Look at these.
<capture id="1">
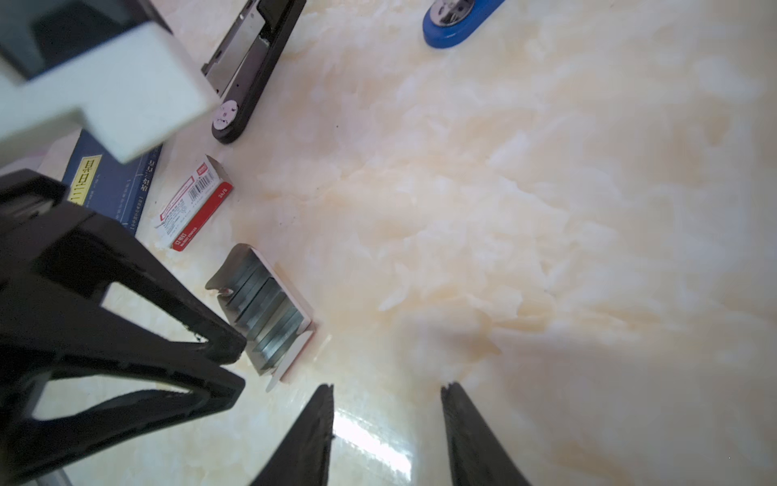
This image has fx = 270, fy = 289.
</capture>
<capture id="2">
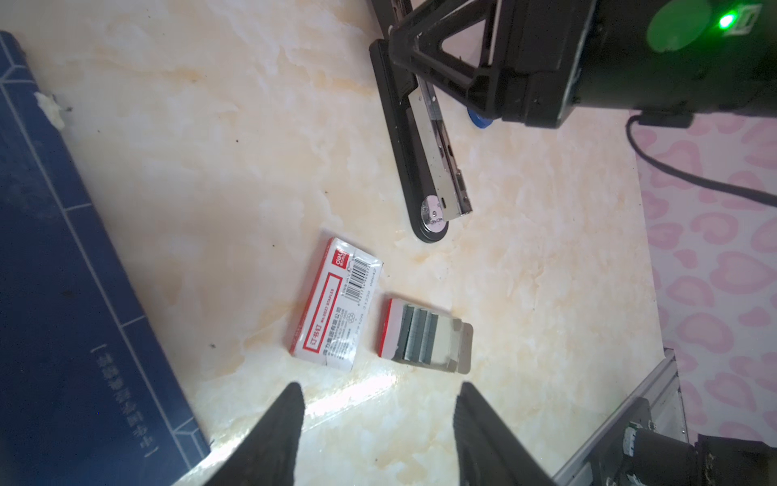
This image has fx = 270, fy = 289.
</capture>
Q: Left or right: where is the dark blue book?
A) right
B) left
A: B
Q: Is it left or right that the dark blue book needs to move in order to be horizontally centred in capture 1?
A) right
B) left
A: A
